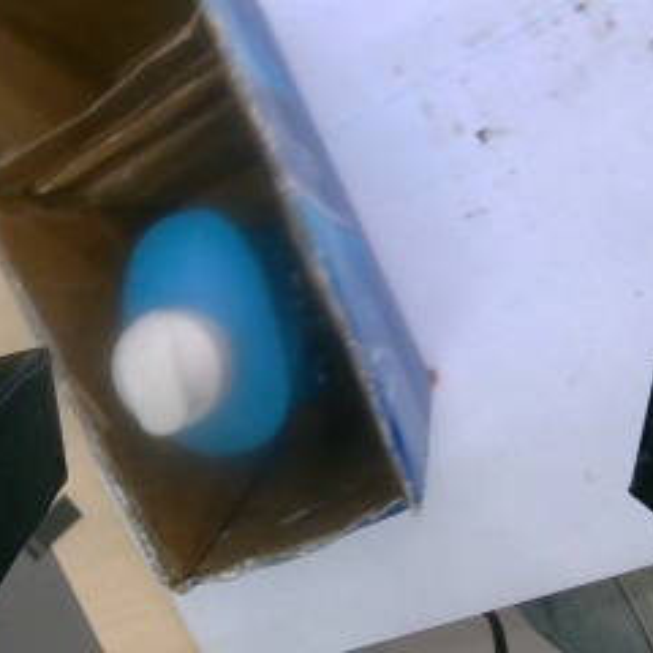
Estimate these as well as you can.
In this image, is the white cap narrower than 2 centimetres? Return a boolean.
False
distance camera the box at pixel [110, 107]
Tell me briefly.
It's 19.8 centimetres away.
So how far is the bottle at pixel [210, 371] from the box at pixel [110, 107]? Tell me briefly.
I'd say 10.0 centimetres.
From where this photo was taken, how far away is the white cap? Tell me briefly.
15.8 centimetres from the camera.
